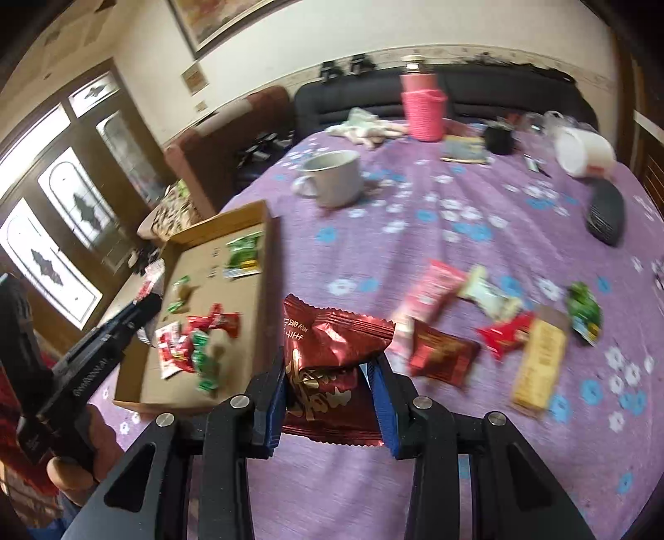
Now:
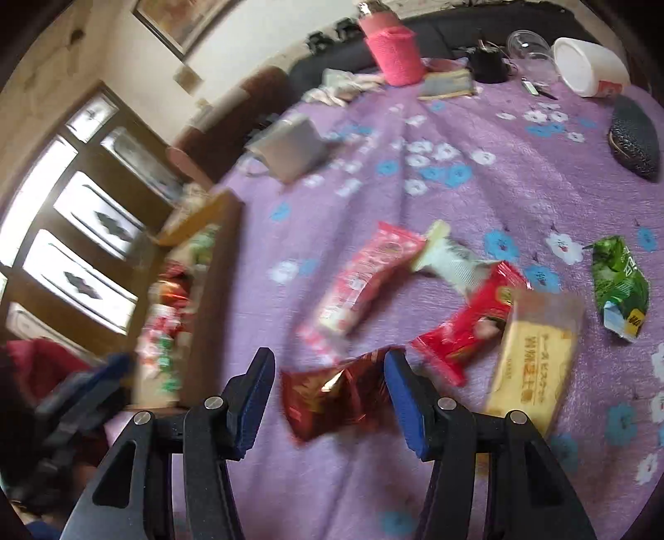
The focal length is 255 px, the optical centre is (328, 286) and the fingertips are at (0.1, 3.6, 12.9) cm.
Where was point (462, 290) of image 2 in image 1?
[493, 311]
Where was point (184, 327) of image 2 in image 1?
[222, 325]
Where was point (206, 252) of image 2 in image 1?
[245, 257]
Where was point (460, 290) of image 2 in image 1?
[491, 311]
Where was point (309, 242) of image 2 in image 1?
[363, 265]
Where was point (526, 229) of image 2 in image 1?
[525, 276]
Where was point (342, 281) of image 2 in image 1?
[413, 297]
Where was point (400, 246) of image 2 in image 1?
[452, 279]
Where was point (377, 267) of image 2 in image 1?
[440, 290]
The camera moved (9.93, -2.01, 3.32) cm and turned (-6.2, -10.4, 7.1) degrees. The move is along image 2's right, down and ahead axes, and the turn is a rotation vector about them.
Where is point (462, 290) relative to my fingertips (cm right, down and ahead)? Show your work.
Same point in image 1: (493, 311)
Lens distortion: too large to triangulate
Depth ≈ 12.1 cm
Right of the camera ≈ 7.1 cm
Down from the camera ≈ 0.2 cm
Offset = (right, down, depth) − fingertips = (7.1, 0.2, 12.1) − (0.1, 3.6, 12.9) = (7.0, -3.4, -0.8) cm
Between the fingers? no
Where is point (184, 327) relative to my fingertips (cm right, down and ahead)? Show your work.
Same point in image 1: (222, 325)
Lens distortion: too large to triangulate
Depth ≈ 25.0 cm
Right of the camera ≈ -16.0 cm
Down from the camera ≈ 4.5 cm
Offset = (right, down, depth) − fingertips = (-16.0, 4.5, 25.0) − (0.1, 3.6, 12.9) = (-16.1, 0.9, 12.1) cm
Between the fingers? no
